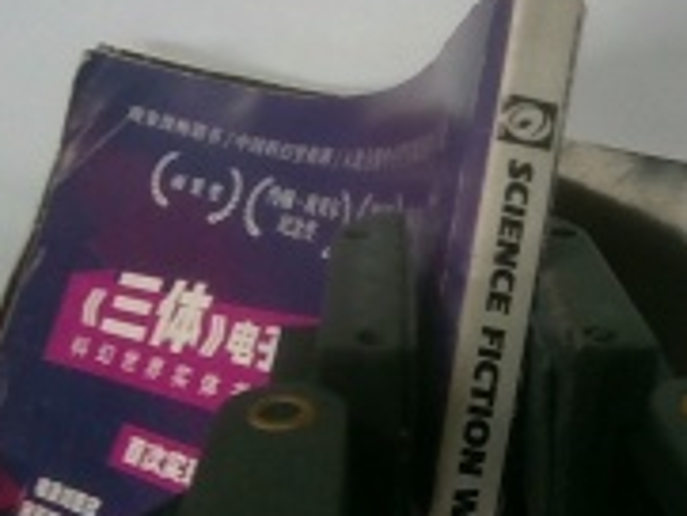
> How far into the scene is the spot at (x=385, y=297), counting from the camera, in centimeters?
8.4 centimeters.
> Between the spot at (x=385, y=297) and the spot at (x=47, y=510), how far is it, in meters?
0.149 meters.
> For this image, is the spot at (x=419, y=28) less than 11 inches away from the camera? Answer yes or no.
Yes.
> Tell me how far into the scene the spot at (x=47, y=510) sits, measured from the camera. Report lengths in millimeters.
201 millimeters.
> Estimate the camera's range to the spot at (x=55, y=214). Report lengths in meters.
0.229 meters.
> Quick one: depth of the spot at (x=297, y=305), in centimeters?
17.4 centimeters.
